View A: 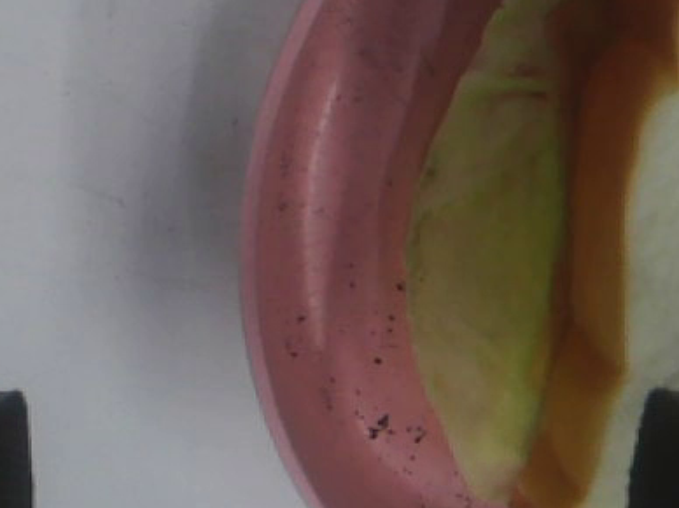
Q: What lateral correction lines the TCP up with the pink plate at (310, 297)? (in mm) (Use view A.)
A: Left 4 mm
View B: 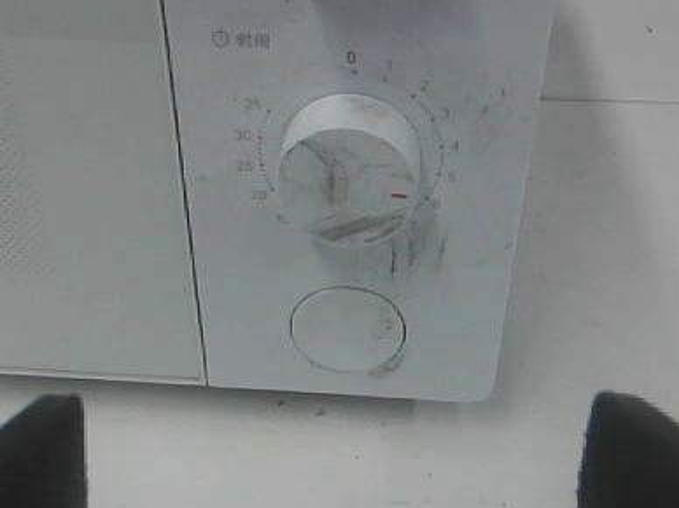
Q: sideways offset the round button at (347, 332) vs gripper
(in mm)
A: Right 6 mm
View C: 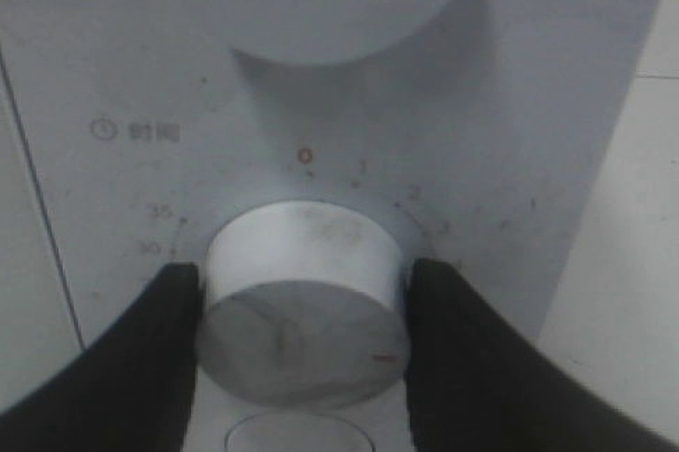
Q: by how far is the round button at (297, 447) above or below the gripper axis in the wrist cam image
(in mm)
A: Down 56 mm
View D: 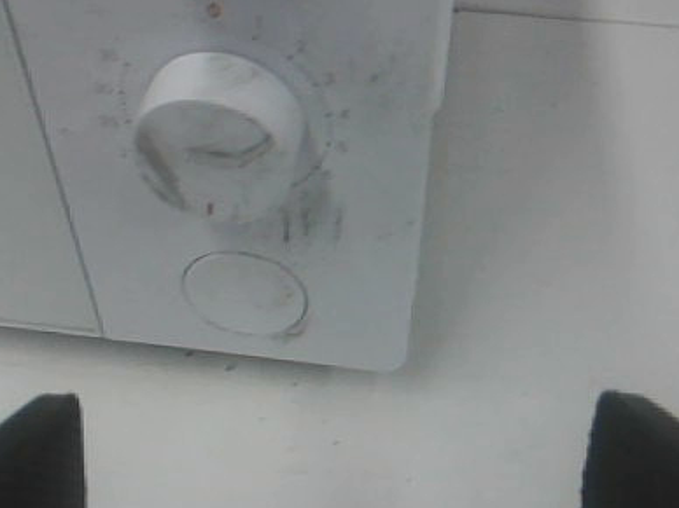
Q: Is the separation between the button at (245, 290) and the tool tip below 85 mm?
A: No
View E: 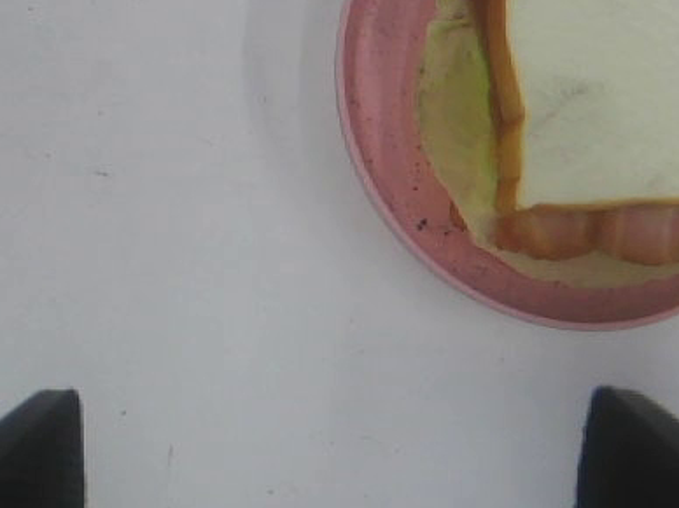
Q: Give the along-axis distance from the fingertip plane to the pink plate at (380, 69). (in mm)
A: 275 mm
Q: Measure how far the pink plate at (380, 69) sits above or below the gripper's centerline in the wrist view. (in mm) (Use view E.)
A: Up 2 mm
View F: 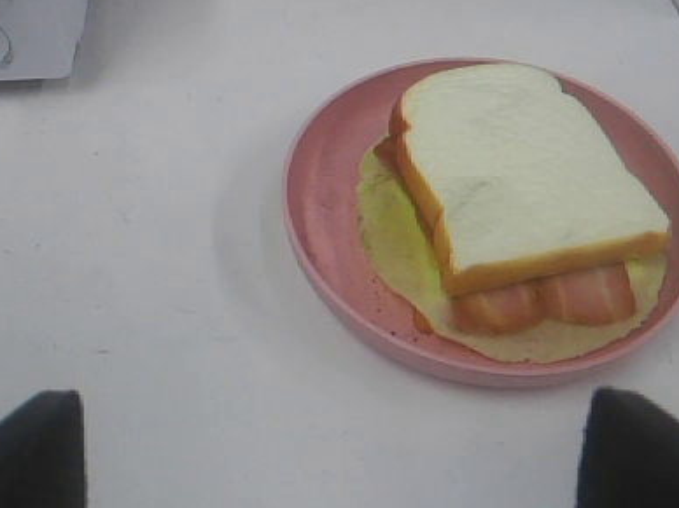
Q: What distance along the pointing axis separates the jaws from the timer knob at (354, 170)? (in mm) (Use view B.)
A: 105 mm
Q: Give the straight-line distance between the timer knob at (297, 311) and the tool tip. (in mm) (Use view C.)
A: 11 mm
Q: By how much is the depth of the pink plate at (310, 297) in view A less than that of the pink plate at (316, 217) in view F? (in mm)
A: 255 mm
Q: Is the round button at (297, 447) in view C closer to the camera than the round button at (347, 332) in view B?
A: Yes
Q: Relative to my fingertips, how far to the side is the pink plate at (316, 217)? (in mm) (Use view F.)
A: Left 4 mm
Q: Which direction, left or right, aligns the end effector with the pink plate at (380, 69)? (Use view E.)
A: Right
